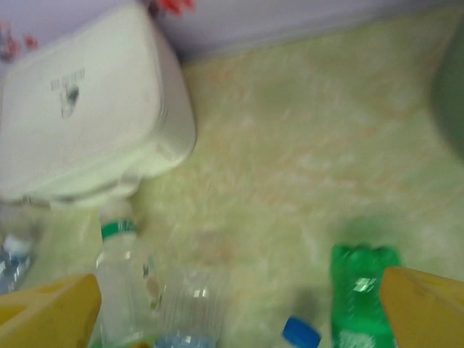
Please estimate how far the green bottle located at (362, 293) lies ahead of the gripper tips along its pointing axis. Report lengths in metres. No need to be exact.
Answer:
Something like 0.10 metres.
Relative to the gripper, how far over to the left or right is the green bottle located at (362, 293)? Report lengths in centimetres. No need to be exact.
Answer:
Approximately 10 centimetres to the right.
